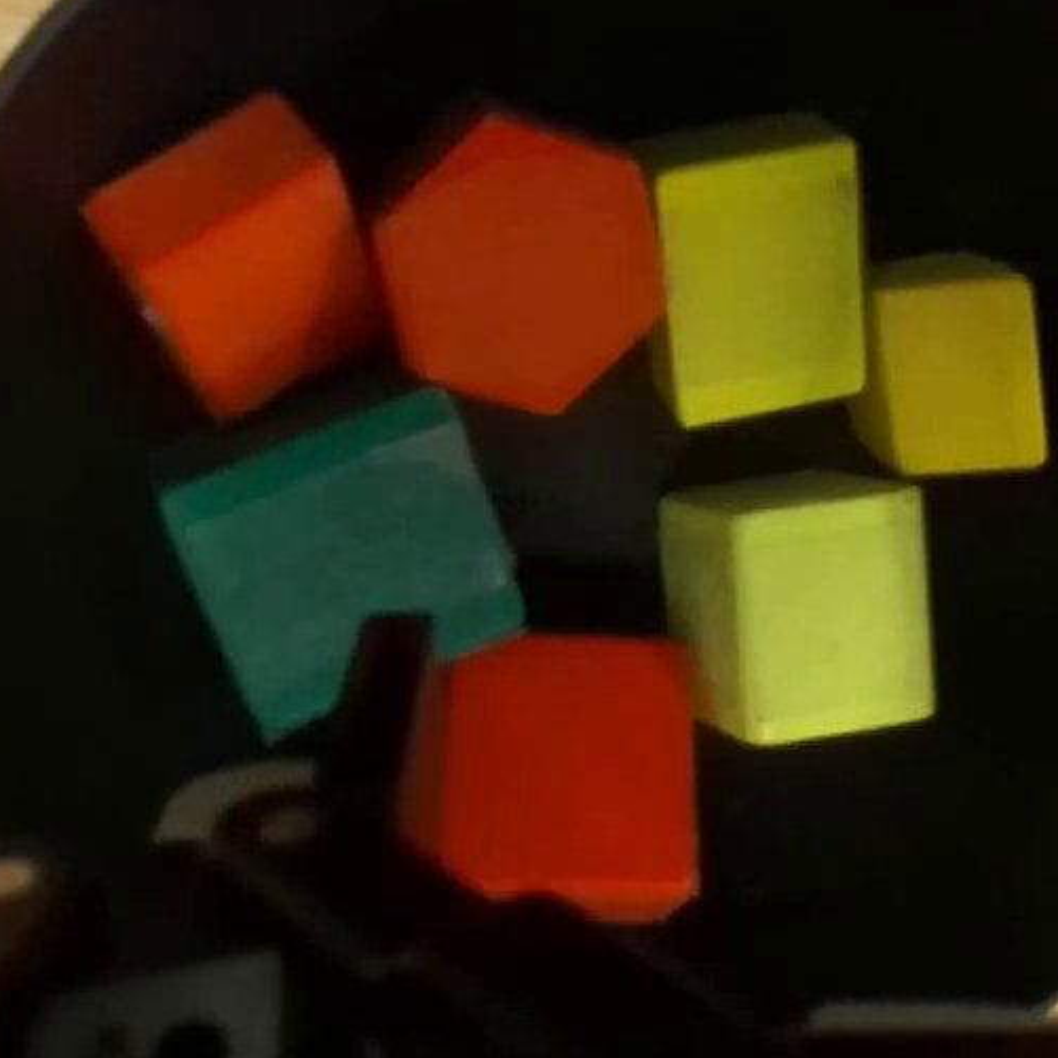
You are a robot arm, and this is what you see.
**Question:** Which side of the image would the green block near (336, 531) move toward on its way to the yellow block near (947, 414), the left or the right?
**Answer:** Right

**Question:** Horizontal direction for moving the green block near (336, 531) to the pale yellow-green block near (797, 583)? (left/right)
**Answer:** Right

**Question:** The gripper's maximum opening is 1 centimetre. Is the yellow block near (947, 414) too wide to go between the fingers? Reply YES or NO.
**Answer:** YES

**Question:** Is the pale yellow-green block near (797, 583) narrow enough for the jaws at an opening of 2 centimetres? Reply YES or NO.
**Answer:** NO

